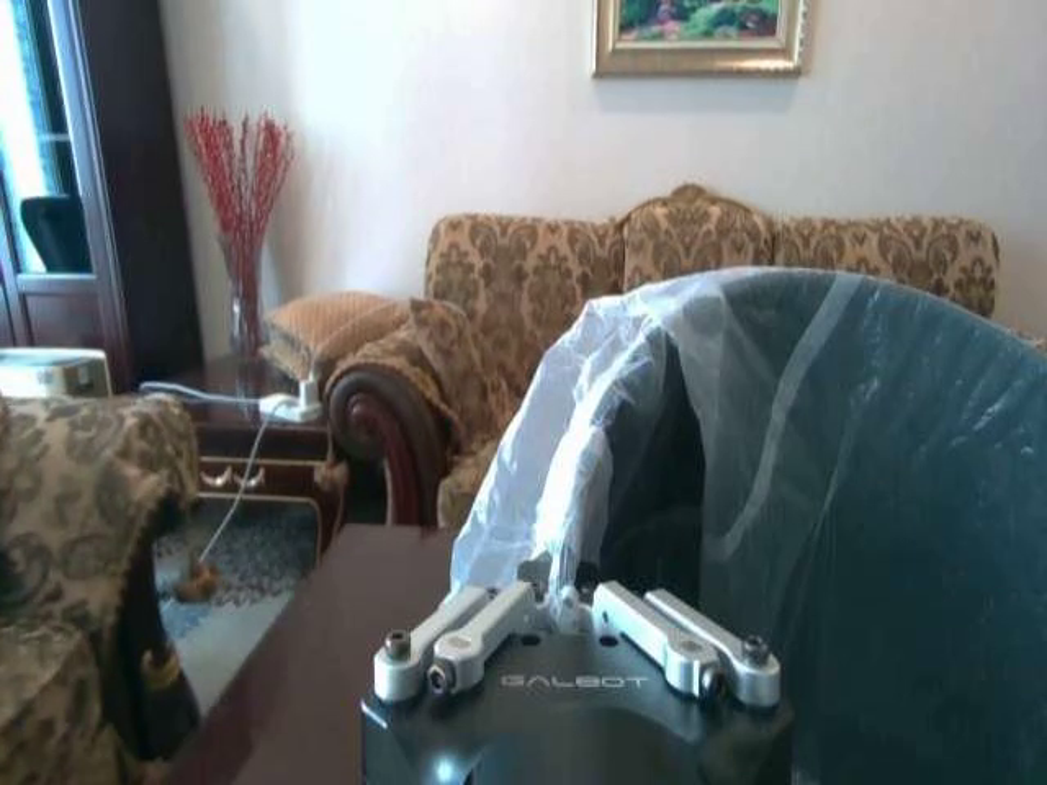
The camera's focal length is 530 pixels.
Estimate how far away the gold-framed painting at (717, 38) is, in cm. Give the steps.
Actual size ≈ 79.7 cm
Edge pixels: (596, 38), (804, 38)
Size in pixels = 804 - 596 = 208 px
Distance from the camera = focal length * actual size / size in pixels = 530 * 79.7 / 208 = 203.1 cm
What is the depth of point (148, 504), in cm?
100.4
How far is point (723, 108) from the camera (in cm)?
212.5
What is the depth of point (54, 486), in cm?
97.0
